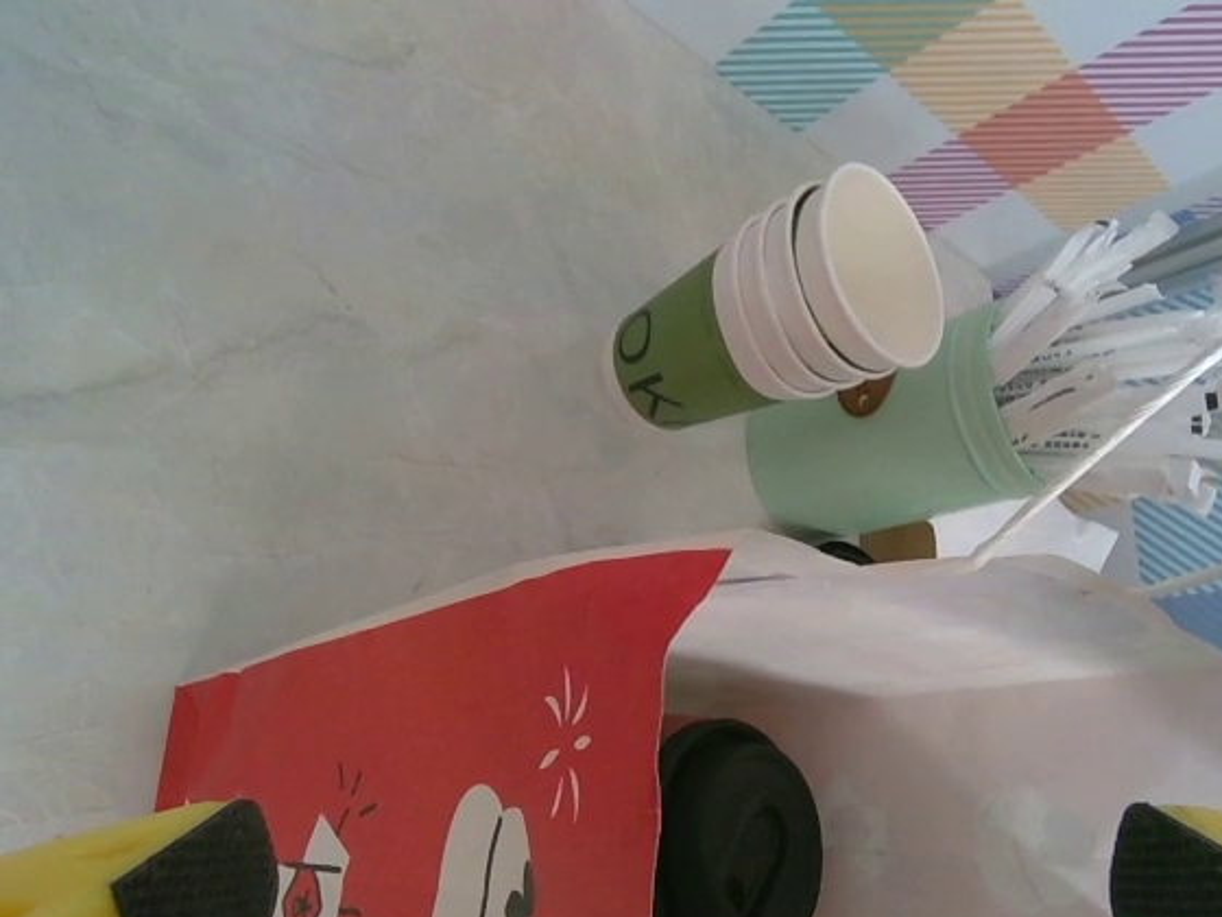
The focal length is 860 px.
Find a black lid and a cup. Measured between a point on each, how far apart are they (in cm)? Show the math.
Black lid: at (738, 867), depth ~ 28.0 cm
Cup: at (865, 263), depth ~ 36.3 cm
Offset across the image ~ 23.1 cm
Depth offset = 36.3 - 28.0 = 8.3 cm
Distance = sqrt(offset across the image**2 + depth offset**2) = sqrt(23.1**2 + 8.3**2) = 24.5 cm
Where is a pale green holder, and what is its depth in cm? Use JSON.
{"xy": [932, 453], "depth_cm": 43.6}
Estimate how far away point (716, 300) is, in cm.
37.1
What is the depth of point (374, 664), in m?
0.182
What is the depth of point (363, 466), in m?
0.348
